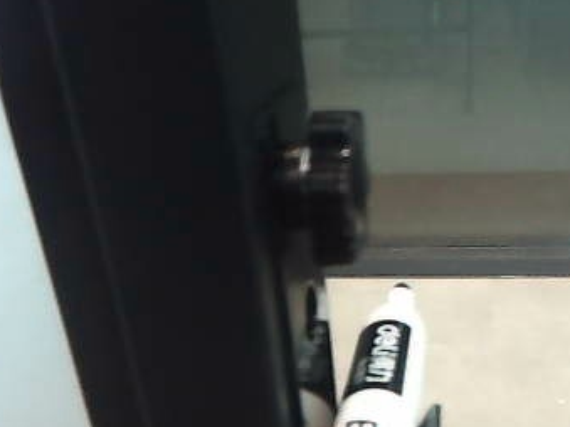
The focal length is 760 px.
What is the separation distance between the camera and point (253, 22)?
0.091 metres

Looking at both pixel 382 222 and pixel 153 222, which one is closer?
pixel 153 222

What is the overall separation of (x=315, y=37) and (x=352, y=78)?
0.378ft

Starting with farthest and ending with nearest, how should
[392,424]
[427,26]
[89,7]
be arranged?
[427,26], [392,424], [89,7]

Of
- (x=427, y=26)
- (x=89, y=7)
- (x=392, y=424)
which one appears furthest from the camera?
(x=427, y=26)

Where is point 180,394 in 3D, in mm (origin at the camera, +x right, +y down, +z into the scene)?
(-14, 25, 106)

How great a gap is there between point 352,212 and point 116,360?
0.130ft

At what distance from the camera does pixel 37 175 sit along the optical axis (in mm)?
108

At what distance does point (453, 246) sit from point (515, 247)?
14.9 cm

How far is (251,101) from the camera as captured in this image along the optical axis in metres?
0.092

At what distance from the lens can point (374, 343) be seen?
0.149m

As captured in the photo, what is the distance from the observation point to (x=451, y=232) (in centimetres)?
178.6

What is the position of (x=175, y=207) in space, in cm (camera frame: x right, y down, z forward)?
(-1.3, -0.1, 9.4)

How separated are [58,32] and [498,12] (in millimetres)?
1590

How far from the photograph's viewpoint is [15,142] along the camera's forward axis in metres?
0.109

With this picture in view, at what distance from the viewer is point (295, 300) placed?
108 mm

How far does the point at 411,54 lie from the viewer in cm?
162.7

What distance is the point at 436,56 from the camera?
1.619 m

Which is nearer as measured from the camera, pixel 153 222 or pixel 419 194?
pixel 153 222

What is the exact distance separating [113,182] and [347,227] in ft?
0.098

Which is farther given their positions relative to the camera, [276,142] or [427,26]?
[427,26]

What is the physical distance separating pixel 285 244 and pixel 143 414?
32 millimetres

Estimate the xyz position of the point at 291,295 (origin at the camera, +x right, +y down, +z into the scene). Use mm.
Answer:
(1, 11, 106)
